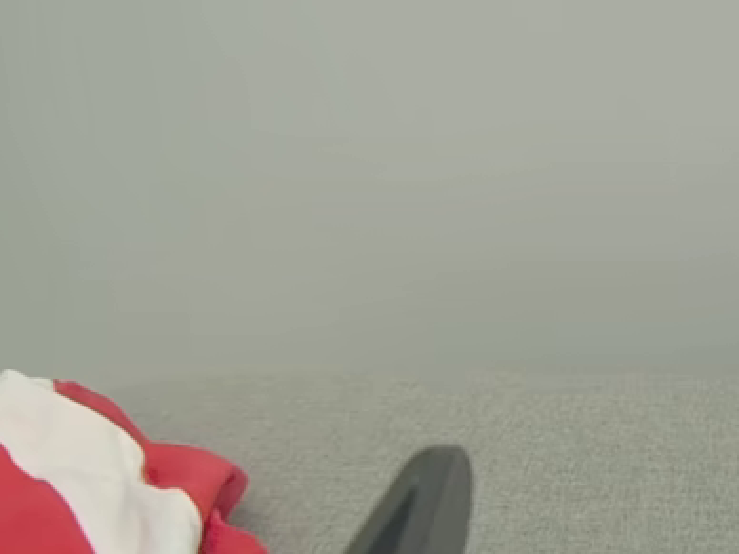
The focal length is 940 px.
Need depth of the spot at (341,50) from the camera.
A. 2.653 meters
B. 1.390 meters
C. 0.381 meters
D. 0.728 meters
D

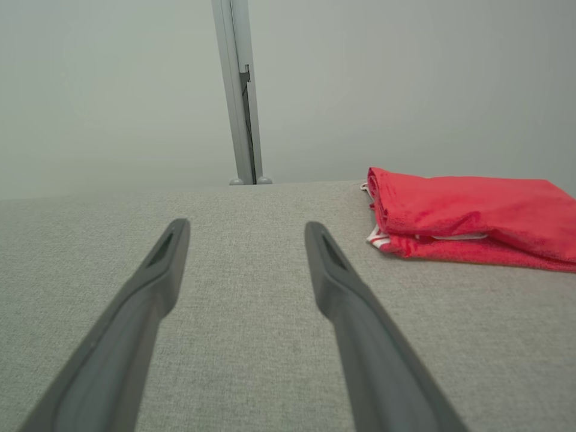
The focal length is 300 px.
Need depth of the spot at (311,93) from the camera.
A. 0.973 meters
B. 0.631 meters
B

